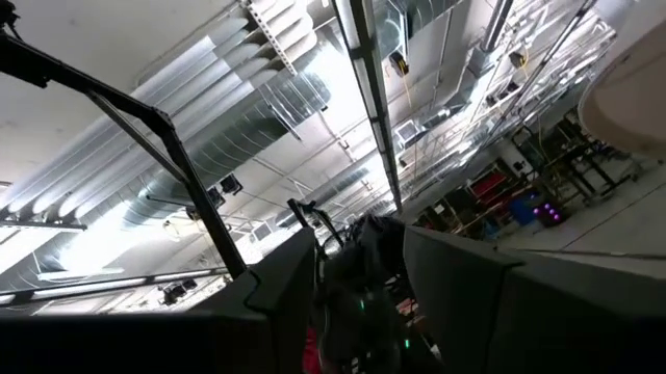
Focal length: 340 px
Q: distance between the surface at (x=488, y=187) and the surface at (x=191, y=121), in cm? 485
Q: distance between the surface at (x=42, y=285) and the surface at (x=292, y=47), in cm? 291
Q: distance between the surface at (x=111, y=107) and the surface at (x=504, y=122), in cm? 618
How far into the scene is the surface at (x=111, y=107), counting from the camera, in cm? 79
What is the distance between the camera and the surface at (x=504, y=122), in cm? 581
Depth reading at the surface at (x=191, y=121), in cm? 236
